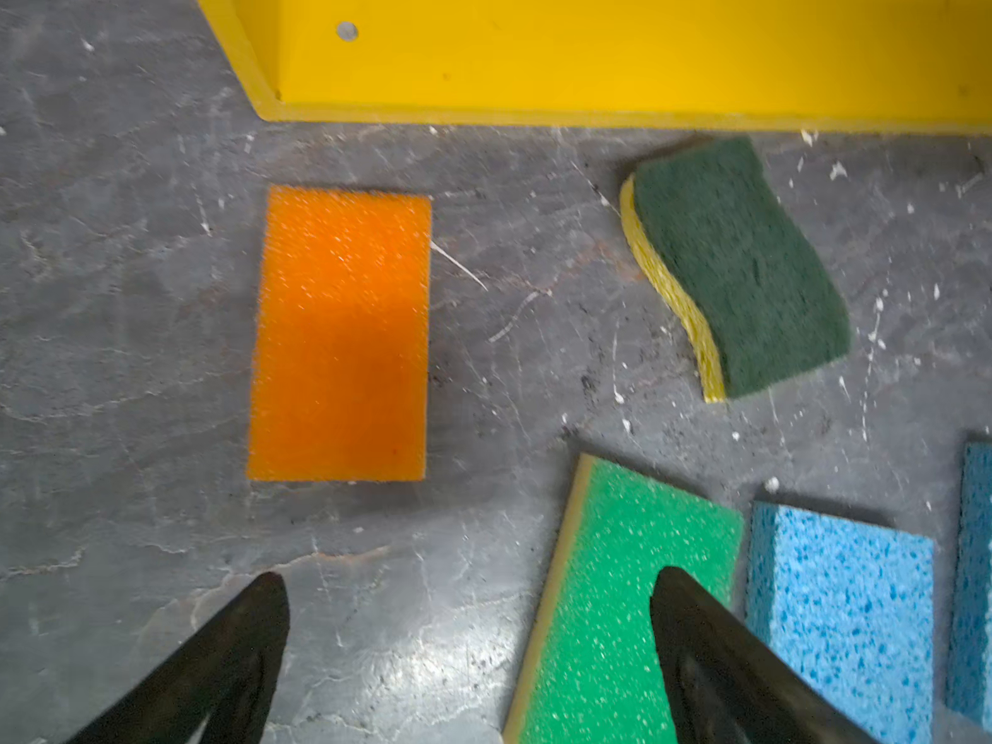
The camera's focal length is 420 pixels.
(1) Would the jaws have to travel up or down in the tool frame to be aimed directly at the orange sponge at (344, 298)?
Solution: up
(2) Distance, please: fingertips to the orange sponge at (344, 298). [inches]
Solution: 4.8
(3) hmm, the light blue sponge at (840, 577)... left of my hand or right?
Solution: right
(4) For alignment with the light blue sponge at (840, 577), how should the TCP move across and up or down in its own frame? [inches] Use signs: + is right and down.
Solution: (6.3, 2.8)
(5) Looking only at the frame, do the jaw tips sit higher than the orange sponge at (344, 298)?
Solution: No.
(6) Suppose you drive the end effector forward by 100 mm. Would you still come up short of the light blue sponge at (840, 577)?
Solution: No.
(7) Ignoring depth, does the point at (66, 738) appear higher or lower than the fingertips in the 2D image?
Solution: Lower.
